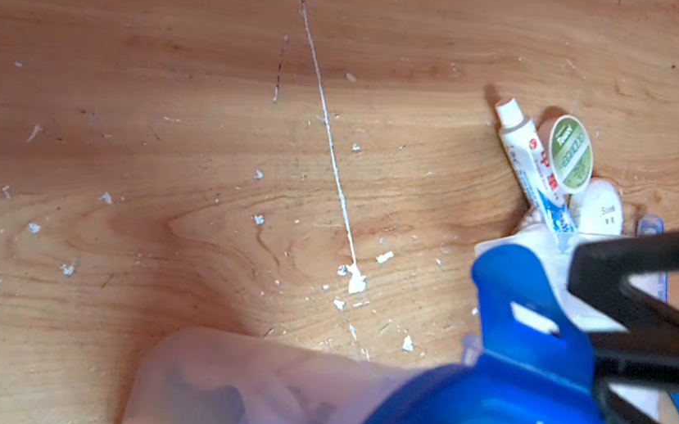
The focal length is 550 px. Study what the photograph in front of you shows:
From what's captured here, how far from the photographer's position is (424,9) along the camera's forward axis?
0.302 meters

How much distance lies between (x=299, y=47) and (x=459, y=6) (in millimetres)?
113

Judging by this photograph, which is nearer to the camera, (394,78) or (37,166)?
(37,166)

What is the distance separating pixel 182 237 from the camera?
214mm

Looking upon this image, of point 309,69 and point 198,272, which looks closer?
point 198,272

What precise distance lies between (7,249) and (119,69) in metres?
0.074

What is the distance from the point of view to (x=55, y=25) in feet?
0.629

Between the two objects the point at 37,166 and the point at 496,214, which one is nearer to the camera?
the point at 37,166

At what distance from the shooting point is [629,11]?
1.378 feet

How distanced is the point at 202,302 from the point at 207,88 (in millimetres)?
82

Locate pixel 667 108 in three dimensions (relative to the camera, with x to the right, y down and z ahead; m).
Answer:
(0.243, -0.072, 0.441)

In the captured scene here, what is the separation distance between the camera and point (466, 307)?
11.95 inches

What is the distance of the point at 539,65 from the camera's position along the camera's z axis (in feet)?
1.164

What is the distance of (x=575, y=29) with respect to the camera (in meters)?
0.380

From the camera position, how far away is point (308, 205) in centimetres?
25.0

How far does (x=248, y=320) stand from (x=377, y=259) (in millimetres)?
74

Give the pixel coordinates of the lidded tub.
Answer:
(214, 411)

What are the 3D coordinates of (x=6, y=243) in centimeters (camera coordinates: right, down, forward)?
(-11.4, 1.0, 17.7)
